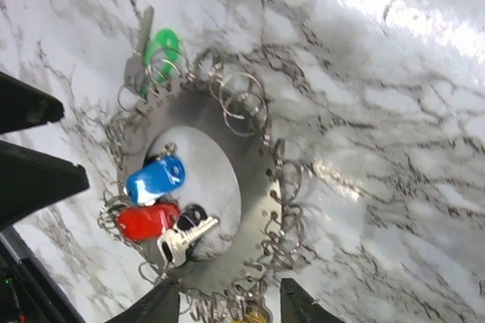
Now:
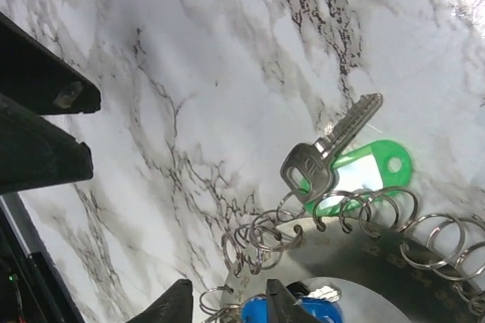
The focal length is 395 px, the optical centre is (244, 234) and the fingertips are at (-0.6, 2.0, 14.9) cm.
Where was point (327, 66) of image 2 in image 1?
[126, 5]
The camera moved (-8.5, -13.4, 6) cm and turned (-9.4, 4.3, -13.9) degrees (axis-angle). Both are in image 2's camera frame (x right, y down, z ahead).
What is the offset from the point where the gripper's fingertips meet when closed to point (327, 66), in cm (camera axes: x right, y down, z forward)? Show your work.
Match in image 1: (126, 5)
Lens distortion: small
Corrected for the turn = (126, 5) rotated by (9.4, -4.3, 13.9) degrees = (152, -128)
Disparity in y = -128 - 66 = -194 px
Pixels from centre = -128 - 234 = -362 px
Depth = (focal length · move down - pixels from centre · move ahead) / disparity = (395 · (-13.4) - (-362) · 6) / (-194) = (-5293 - (-2172)) / (-194) = -3121 / (-194) = 16.1 cm
Right of the camera = (x - centre x) · depth / focal length = (327 - 244) · 16.1 / 395 = 3.4 cm
Down from the camera = (y - centre y) · depth / focal length = (66 - 234) · 16.1 / 395 = -6.8 cm
Offset = (right, down, depth) - fingertips = (3.4, -6.8, 16.1) - (-0.6, 2.0, 14.9) = (4.0, -8.8, 1.2) cm
Between the fingers? no
